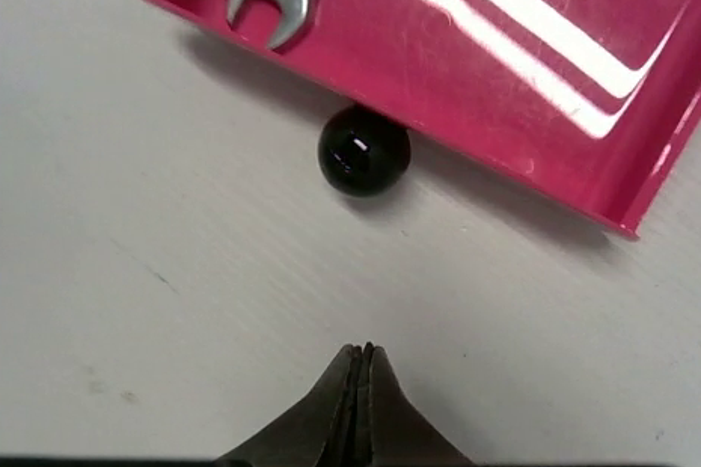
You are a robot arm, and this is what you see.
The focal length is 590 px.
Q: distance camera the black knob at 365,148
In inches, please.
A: 7.2 in
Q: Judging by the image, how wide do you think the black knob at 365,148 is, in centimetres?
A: 2.8 cm
